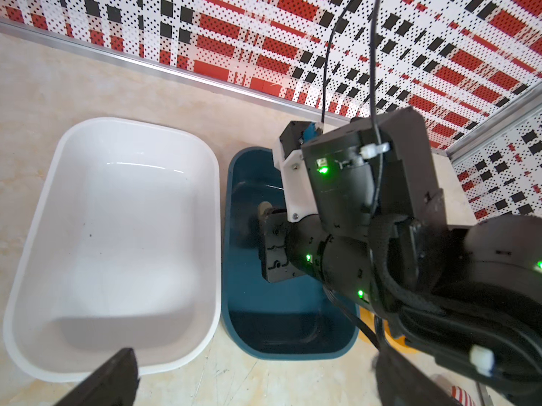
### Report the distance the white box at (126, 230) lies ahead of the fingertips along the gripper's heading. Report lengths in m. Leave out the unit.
0.198

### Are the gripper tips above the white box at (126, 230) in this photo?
no

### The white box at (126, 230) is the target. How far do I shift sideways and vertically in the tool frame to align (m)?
left 0.153; down 0.058

